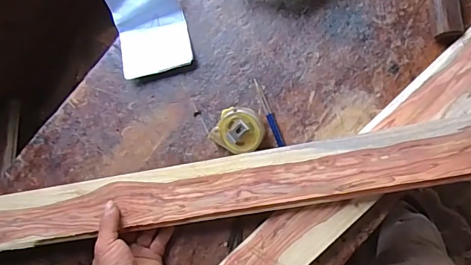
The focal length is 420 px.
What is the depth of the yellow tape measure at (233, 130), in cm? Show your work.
Endpoints: (220, 114), (263, 141)
Real size ≈ 7.2 cm
Size in the image = √((263 − 220)² + (141 − 114)²) = 51 px
Depth = focal length × real size / size in the image = 420 × 7.2 / 51 = 59.3 cm
